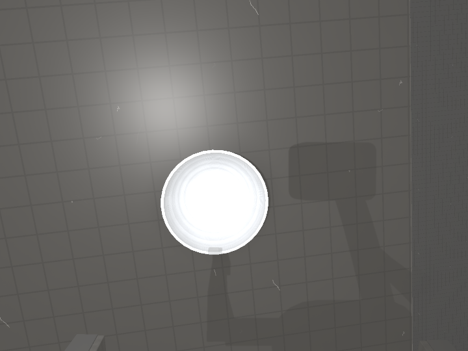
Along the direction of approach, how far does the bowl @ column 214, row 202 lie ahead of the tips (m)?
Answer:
approx. 0.299 m
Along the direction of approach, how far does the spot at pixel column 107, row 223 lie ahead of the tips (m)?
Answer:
approx. 0.287 m
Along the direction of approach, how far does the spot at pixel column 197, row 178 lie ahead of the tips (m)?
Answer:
approx. 0.300 m
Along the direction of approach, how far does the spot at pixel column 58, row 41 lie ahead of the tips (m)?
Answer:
approx. 0.306 m
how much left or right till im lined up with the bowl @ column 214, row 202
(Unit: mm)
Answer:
left by 35 mm
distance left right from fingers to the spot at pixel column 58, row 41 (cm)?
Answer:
left by 21.0 cm
